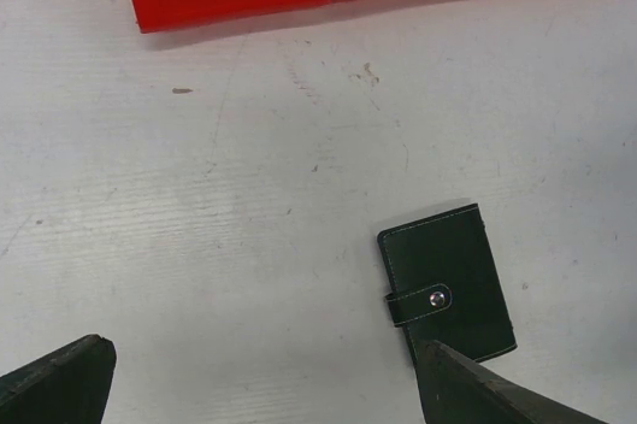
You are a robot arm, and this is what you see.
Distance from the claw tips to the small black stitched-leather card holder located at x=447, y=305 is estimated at 8.9 inches.
